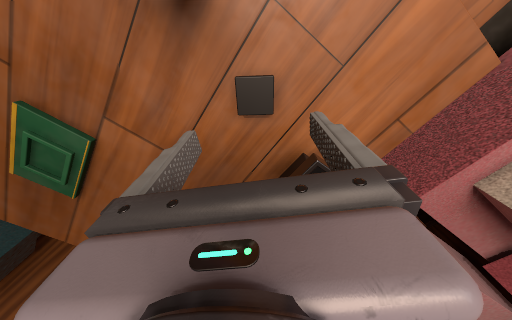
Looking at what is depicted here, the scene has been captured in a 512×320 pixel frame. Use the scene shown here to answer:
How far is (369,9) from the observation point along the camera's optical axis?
0.21 m

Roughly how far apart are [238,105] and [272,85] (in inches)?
2.10

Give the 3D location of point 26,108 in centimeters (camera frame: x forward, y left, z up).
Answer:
(26.8, 33.0, 7.4)

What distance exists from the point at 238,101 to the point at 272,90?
49mm

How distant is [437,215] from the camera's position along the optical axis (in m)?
0.73

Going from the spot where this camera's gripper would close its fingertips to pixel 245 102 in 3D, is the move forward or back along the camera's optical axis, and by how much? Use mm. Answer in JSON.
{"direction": "forward", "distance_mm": 75}

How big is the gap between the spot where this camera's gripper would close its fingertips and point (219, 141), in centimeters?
13.0

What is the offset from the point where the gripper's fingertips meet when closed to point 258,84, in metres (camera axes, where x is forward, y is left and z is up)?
(0.063, -0.006, 0.073)

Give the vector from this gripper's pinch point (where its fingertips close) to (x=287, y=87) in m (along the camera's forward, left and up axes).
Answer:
(0.073, -0.047, 0.073)

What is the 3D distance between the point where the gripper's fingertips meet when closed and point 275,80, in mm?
111

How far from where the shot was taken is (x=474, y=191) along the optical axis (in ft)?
2.20

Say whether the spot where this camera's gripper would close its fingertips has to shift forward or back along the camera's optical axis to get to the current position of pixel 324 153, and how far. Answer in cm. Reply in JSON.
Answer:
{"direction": "back", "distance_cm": 4.2}

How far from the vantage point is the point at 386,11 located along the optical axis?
213mm

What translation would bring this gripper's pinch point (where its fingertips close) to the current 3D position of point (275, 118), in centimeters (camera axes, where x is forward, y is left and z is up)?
(9.6, -3.2, 3.6)

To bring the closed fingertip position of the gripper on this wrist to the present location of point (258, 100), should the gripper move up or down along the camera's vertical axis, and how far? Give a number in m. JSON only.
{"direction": "up", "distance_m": 0.055}

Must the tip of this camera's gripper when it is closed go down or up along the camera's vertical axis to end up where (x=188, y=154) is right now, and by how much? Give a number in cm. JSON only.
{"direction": "down", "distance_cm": 2.2}

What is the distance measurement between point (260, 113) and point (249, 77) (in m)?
0.05

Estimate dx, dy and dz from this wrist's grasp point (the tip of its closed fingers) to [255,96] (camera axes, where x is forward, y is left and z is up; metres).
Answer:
(0.071, -0.002, 0.060)

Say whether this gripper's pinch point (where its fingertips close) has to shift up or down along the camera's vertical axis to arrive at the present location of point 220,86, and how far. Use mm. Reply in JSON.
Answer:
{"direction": "up", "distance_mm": 75}

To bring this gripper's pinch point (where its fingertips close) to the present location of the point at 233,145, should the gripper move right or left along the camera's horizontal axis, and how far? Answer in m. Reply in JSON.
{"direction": "left", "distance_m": 0.034}
